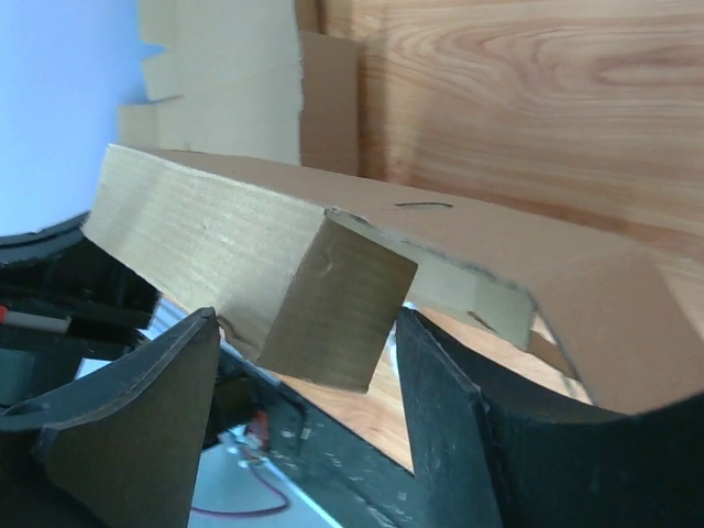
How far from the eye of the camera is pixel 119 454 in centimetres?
6.8

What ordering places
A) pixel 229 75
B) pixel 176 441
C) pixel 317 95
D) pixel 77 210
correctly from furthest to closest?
1. pixel 77 210
2. pixel 229 75
3. pixel 317 95
4. pixel 176 441

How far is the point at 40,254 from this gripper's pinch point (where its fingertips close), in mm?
144

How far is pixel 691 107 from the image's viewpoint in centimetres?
28.0

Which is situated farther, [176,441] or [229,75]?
[229,75]

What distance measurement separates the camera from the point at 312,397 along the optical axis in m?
0.534

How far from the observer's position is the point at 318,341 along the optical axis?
0.139m

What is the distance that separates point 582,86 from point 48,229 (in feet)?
1.086

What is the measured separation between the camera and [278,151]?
1.656 ft

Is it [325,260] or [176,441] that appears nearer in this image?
[176,441]

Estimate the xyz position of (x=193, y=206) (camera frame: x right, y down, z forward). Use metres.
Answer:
(-0.060, -0.022, 0.173)

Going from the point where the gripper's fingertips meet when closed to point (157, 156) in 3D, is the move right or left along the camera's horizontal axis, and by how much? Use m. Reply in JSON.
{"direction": "left", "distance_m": 0.066}

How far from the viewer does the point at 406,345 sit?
0.421ft

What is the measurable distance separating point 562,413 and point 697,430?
31mm

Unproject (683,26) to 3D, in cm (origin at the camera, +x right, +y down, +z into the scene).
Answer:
(18.2, -13.1, 27.7)

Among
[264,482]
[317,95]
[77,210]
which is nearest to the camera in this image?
[317,95]

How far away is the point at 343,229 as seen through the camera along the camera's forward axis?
0.448ft

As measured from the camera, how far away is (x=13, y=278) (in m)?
0.203

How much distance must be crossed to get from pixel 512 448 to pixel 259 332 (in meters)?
0.085

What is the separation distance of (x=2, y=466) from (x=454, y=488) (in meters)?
0.071

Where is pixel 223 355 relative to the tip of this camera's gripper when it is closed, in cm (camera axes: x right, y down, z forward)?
(-15.4, 10.7, 47.9)

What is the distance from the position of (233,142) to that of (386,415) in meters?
0.352

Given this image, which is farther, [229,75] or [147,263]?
[229,75]

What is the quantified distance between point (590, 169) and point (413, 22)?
18.0cm

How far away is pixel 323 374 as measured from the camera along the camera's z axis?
0.142m

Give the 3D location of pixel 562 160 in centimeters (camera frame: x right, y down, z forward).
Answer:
(13.9, -6.9, 32.7)

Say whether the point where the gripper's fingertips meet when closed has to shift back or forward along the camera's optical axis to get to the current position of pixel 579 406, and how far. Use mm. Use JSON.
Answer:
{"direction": "back", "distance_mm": 73}
